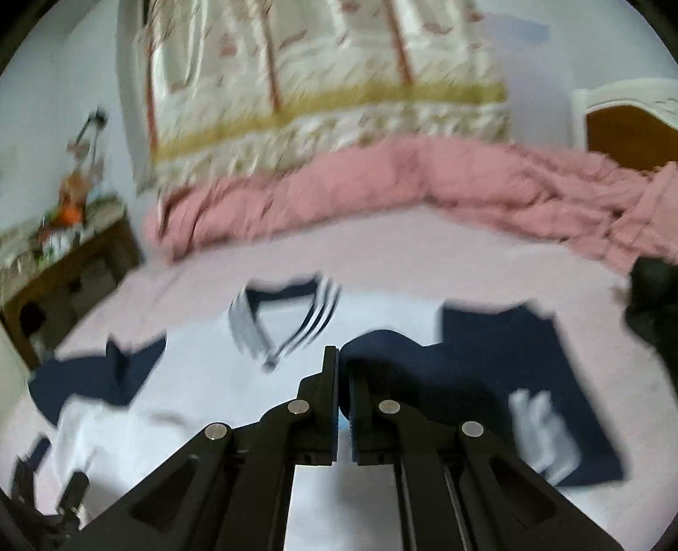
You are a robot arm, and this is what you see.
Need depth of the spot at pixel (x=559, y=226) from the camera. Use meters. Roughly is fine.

0.39 meters.

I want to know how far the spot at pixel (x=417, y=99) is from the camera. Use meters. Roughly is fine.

0.78 meters.

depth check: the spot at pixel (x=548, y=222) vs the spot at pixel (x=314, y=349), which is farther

The spot at pixel (x=548, y=222).

